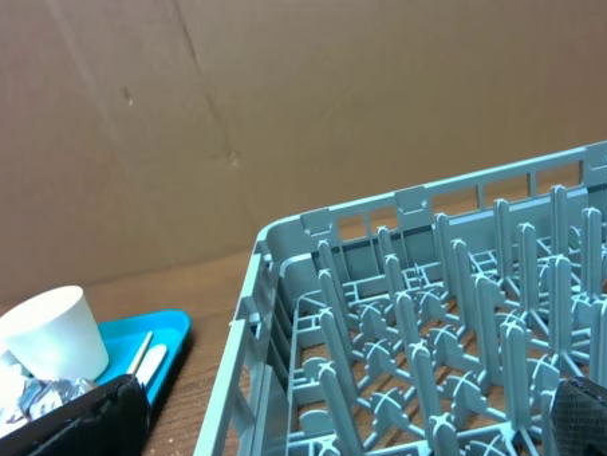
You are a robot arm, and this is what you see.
**Relative to the gripper, how far over to the left or right is the cup at x=51, y=335? Use a full sentence.**
The lateral move that lines the hand up with the cup at x=51, y=335 is 0.271 m to the left.

**0.5 m forward along the gripper axis — would that still leave it short of the cup at x=51, y=335? (yes/no)**
no

